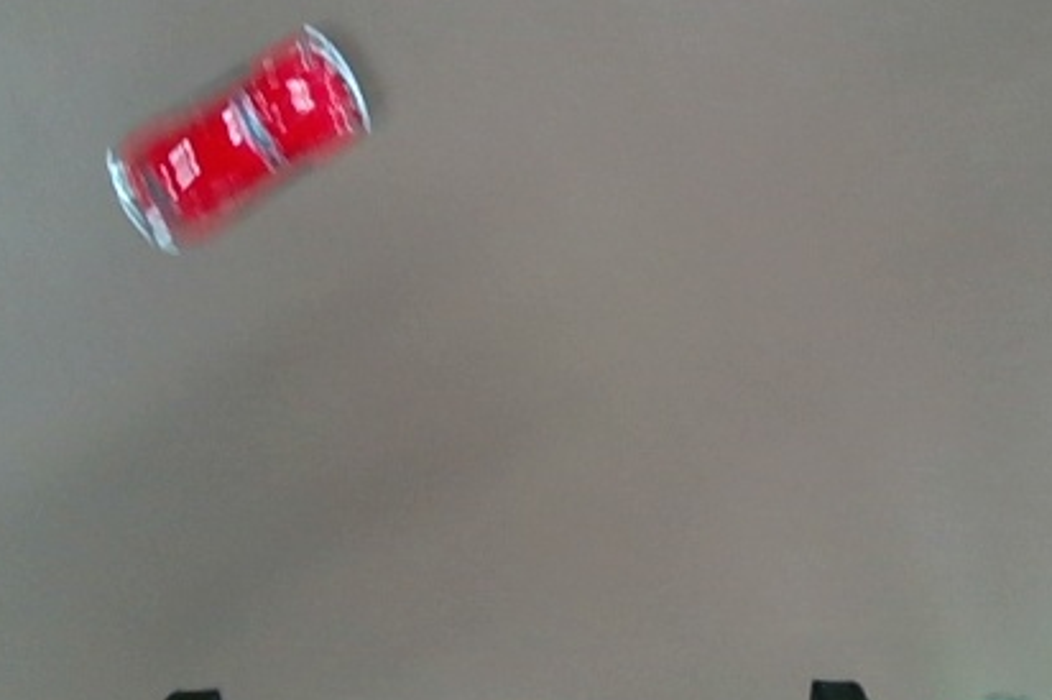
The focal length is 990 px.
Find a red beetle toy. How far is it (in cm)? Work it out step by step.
Position in the image: (238, 136)
Opposite edges: (124, 211), (352, 70)
Span in pixels = √((352 - 124)² + (211 - 70)²) = 268 px
Physical span ≈ 12.2 cm
Depth = focal length · physical span / span in pixels = 990 · 12.2 / 268 = 45.1 cm
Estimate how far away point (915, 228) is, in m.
0.488
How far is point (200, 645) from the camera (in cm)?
52.9
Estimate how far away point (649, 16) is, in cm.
43.9
